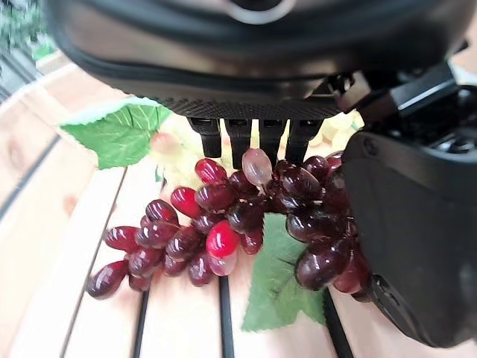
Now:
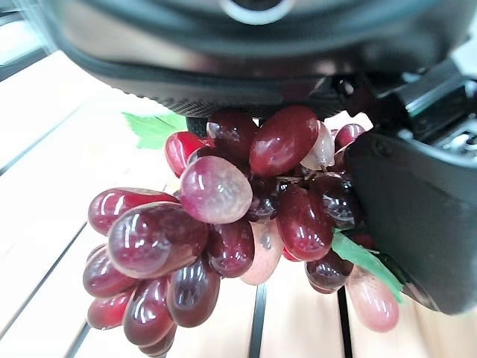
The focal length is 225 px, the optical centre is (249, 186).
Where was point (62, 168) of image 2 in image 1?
[30, 228]
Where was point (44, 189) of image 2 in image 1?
[14, 259]
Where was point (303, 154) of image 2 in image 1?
moved
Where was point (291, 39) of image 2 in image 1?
on the gripper
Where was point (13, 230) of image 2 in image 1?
out of view
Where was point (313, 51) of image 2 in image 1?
on the gripper
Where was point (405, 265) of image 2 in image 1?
on the gripper
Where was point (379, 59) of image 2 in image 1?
on the gripper
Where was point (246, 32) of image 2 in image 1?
on the gripper
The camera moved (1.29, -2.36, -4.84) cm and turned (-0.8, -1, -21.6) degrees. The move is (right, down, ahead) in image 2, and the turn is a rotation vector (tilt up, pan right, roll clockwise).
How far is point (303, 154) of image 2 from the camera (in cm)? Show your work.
In image 1: it moved, so can't triangulate
Estimated depth ≈ 7.5 cm
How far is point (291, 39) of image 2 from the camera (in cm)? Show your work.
In image 1: it moves with the camera, so can't triangulate
Estimated depth ≈ 4.3 cm
